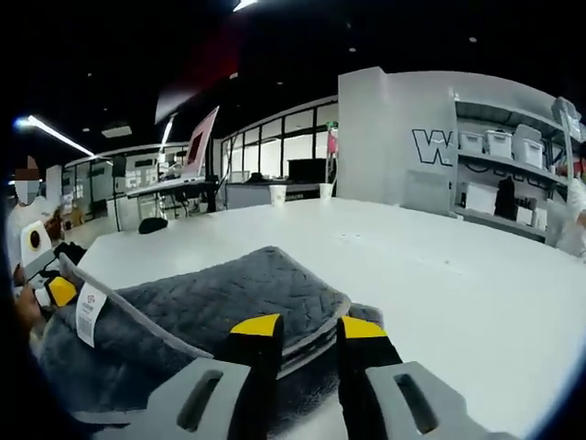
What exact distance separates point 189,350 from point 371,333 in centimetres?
11.4

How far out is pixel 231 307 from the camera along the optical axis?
0.481 ft

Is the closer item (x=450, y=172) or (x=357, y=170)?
(x=450, y=172)

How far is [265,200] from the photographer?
228.2 cm

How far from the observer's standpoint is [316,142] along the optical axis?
372.8 cm

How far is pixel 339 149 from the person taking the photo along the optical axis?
2628 millimetres

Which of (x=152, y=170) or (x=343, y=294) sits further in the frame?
(x=152, y=170)

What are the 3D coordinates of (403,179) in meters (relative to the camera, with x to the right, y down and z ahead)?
(1.300, -0.654, 2.224)

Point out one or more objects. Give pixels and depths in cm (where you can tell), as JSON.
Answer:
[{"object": "white tabletop", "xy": [439, 284], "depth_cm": 21.5}, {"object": "white label", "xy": [89, 314]}, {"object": "grey towel", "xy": [211, 307], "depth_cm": 14.2}]

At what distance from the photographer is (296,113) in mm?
3936

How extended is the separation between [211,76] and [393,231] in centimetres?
70.3

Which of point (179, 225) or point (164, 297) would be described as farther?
point (179, 225)

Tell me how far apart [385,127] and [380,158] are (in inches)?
17.03

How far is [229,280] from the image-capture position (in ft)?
0.603

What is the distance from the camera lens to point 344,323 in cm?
9.6

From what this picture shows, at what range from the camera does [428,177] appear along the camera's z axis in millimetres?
1519

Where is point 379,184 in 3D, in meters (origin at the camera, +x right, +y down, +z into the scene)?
(1.001, -0.589, 2.367)

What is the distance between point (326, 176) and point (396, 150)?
1.072 metres
